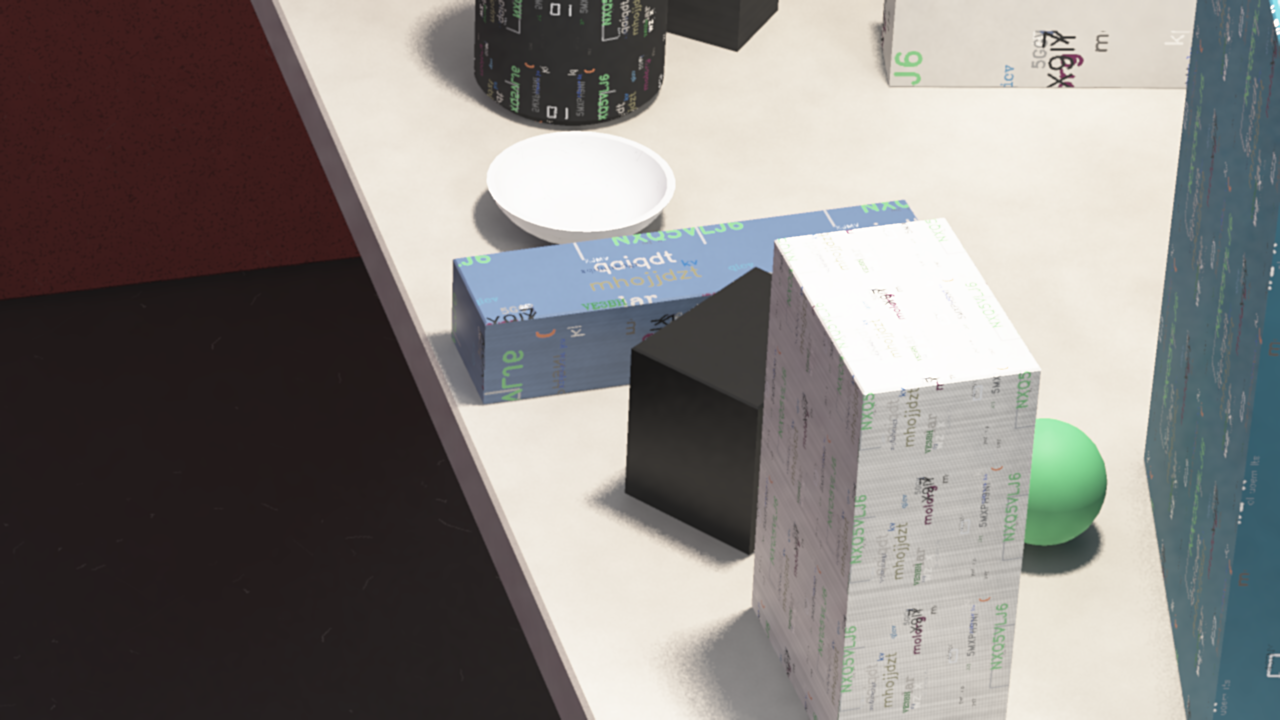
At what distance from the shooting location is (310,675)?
10.765ft

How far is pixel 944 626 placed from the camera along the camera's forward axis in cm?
175.4

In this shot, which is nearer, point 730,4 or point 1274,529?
point 1274,529

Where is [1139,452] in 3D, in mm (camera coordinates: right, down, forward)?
(196, 36, 1948)

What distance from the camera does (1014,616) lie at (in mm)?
1761

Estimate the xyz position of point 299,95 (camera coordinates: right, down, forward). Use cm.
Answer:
(-15.0, -11.6, 218.4)

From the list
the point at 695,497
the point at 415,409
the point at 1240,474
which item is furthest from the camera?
the point at 415,409

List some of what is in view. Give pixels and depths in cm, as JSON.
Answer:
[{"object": "box", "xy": [892, 476], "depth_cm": 170.9}]

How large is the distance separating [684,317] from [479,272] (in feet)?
0.366

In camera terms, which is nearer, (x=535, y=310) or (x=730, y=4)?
(x=535, y=310)

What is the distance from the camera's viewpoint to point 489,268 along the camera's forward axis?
196.8 cm

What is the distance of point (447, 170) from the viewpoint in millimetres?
2101

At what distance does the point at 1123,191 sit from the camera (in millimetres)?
2108

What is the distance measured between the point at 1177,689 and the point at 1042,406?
0.606 feet

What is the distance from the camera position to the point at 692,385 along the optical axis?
6.102ft

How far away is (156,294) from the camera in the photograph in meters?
3.652

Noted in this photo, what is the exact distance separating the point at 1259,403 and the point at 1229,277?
0.076 m

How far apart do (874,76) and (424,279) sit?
258mm
